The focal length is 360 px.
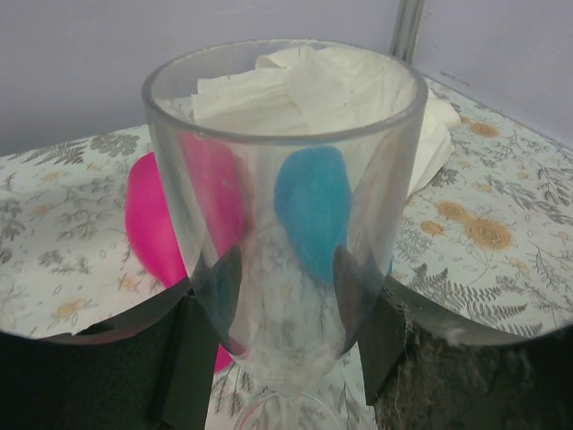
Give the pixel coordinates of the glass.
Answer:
(283, 176)

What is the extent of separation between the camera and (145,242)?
0.263 meters

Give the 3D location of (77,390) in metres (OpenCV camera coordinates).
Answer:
(-0.030, 0.026, 0.052)

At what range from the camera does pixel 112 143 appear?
1.496 feet

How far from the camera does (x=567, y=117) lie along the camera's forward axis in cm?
49.4

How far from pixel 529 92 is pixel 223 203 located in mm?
621

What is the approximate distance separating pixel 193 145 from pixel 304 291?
38 mm

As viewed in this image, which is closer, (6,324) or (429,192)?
(6,324)

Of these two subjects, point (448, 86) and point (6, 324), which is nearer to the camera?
point (6, 324)

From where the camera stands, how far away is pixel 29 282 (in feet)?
0.983

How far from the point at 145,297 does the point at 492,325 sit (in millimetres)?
277

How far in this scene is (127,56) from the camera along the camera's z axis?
482mm

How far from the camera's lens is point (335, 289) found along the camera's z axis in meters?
0.080

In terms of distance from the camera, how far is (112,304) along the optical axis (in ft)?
0.939

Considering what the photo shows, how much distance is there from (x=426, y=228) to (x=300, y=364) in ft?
0.964

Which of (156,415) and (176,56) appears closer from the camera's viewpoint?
(156,415)

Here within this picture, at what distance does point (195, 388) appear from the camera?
101 mm

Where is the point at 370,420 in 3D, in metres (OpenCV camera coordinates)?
(0.054, 0.131, 0.227)
